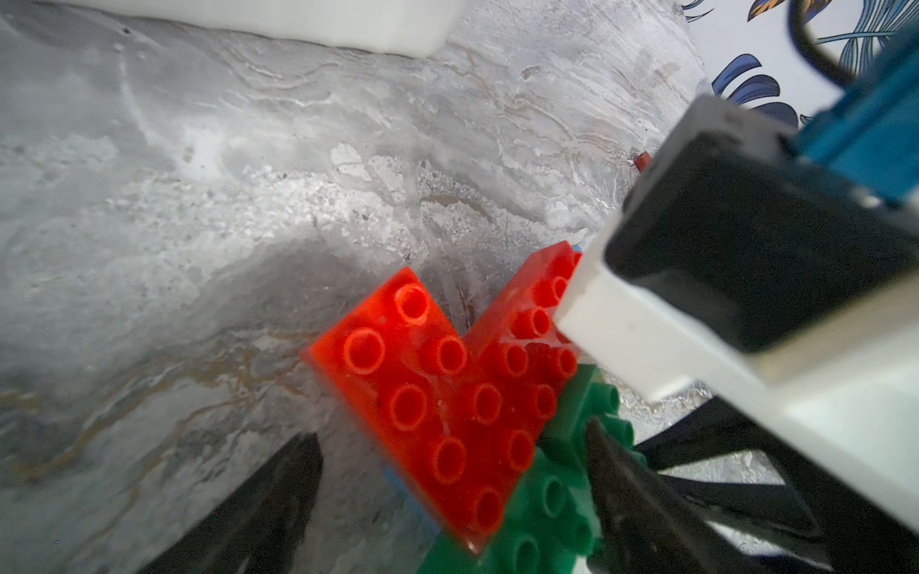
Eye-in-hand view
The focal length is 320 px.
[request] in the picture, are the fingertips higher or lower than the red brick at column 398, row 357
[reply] Lower.
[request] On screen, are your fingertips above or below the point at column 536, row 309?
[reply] Below.
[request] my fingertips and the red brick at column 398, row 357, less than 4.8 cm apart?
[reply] Yes.
